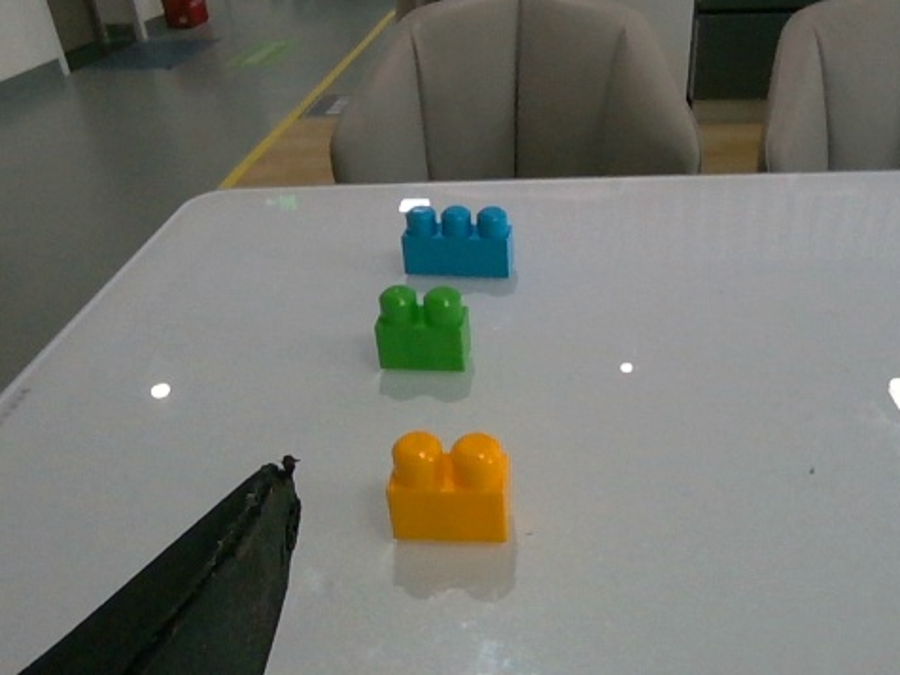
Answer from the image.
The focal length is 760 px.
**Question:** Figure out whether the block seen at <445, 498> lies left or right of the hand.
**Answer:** Left

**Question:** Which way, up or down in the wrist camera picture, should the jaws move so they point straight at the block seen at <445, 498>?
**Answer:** Down

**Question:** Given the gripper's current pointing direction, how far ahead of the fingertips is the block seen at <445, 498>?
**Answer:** Approximately 0.218 m

